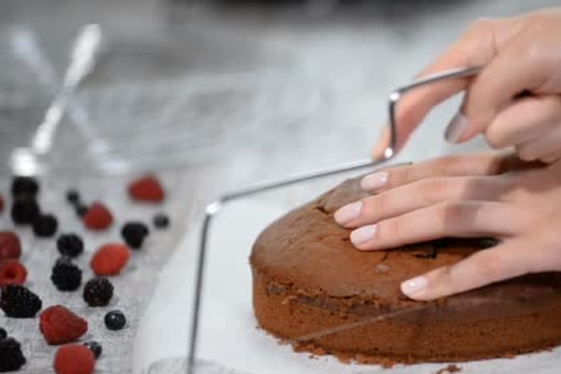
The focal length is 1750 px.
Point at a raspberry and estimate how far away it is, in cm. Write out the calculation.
Location: (61, 325)
Edges: (40, 320), (86, 331)
Apparent span = sqrt((86 - 40)^2 + (331 - 320)^2) = 47 px
Physical span ≈ 2.4 cm
Distance from the camera = focal length * physical span / apparent span = 1750 * 2.4 / 47 = 89.4 cm
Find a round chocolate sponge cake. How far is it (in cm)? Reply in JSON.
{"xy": [398, 321], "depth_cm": 84.8}
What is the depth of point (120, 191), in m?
1.190
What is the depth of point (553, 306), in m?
0.860
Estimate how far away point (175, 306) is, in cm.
92.9
